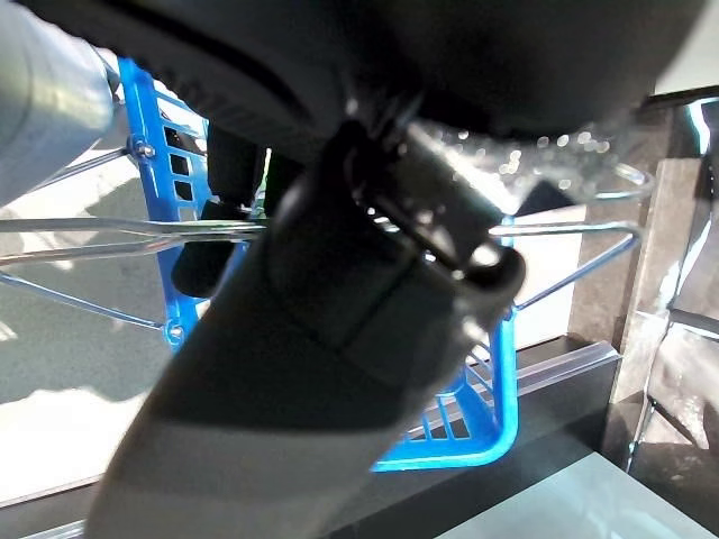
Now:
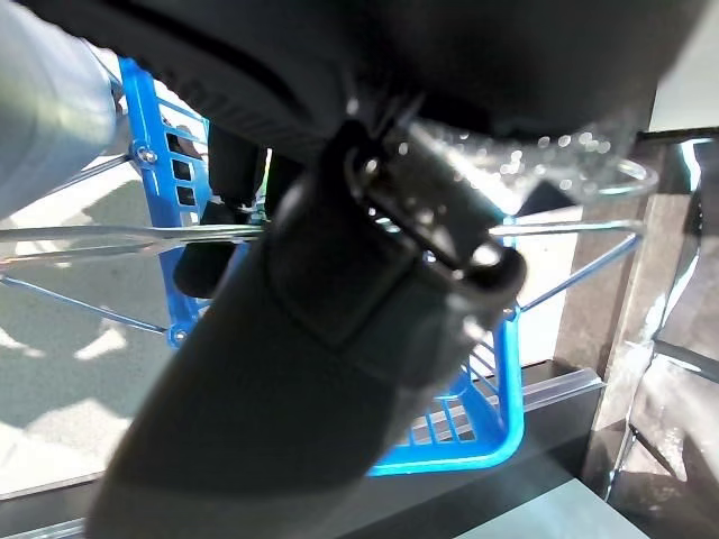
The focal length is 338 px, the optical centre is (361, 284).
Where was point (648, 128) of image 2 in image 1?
[654, 91]
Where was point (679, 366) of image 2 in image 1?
[696, 334]
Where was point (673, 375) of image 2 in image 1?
[690, 343]
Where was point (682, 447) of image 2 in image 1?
[702, 415]
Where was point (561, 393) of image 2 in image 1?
[575, 368]
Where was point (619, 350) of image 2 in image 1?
[634, 322]
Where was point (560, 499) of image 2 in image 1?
[580, 473]
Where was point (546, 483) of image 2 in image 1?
[565, 458]
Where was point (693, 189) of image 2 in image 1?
[703, 152]
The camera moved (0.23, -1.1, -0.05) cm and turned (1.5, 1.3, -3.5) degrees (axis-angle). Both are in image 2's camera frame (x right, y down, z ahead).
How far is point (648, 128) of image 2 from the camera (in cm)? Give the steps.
Same point in image 1: (654, 91)
Lens distortion: small
Without the rotation = (654, 91) rotated by (-1.5, -1.3, 3.5) degrees = (648, 123)
Parallax in y = 123 - 128 = -5 px, too small to triangulate
Estimated depth ≈ 65.6 cm
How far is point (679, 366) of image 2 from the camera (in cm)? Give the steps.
Same point in image 1: (696, 334)
Lens distortion: small
Without the rotation = (696, 334) rotated by (-1.5, -1.3, 3.5) degrees = (679, 362)
Parallax in y = 362 - 366 = -4 px, too small to triangulate
Estimated depth ≈ 86.5 cm
